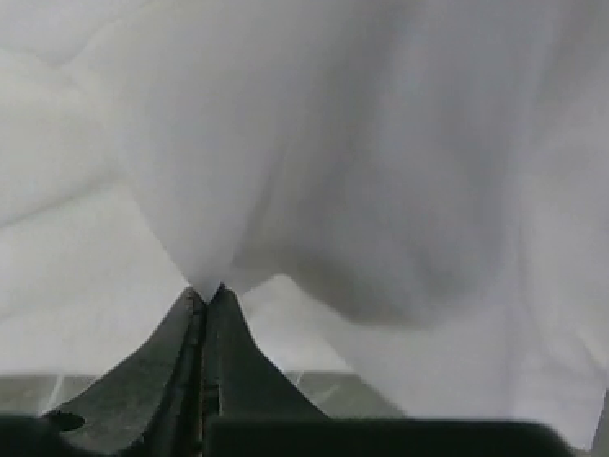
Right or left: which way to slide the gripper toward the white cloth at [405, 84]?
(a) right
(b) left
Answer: a
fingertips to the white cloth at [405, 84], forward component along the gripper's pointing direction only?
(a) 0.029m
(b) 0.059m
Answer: a
